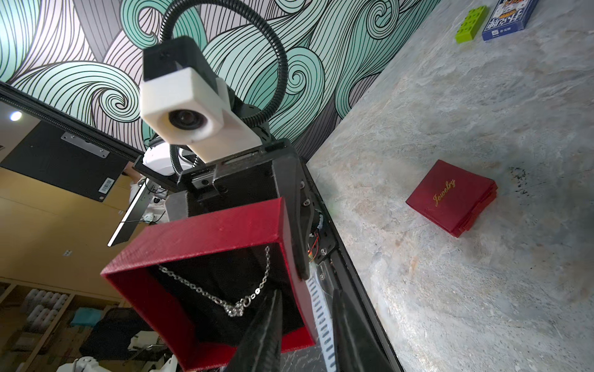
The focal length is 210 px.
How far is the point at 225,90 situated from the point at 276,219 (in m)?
0.089

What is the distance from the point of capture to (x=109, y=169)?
72.9 centimetres

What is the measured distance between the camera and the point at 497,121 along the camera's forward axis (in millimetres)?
341

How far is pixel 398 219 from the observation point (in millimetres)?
391

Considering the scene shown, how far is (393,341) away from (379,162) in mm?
320

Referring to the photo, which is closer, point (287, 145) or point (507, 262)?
point (287, 145)

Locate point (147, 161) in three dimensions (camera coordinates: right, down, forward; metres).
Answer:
(-0.297, -0.040, 0.399)

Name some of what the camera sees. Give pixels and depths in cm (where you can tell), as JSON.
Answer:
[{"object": "silver necklace", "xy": [236, 308]}, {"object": "box", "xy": [179, 254], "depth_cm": 8.8}]

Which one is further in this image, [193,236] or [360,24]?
[360,24]

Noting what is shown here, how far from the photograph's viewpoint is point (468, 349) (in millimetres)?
252

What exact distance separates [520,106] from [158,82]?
1.559 ft

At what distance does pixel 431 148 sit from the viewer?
15.96 inches

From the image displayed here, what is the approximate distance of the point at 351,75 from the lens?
696 millimetres

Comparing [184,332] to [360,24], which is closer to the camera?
[184,332]

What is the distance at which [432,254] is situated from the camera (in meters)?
0.325

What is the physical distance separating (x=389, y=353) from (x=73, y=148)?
0.991m

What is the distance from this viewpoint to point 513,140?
31.3 centimetres

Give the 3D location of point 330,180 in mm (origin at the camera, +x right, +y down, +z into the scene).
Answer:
(80, -9, 587)
